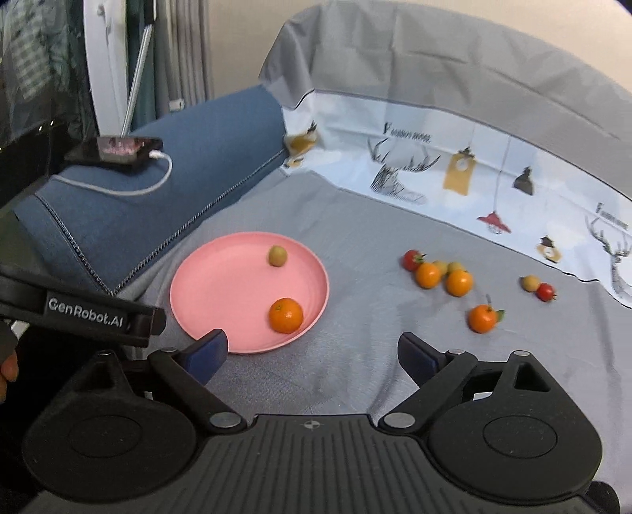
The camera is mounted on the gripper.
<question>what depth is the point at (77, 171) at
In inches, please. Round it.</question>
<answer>12 in</answer>
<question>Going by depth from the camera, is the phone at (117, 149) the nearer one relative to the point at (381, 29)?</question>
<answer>yep</answer>
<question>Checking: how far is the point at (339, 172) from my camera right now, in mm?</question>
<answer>621 mm</answer>
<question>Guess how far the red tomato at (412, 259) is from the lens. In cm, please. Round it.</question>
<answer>42 cm</answer>
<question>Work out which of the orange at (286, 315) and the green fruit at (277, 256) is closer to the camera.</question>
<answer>the orange</answer>
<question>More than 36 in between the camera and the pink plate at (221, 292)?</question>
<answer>nope</answer>
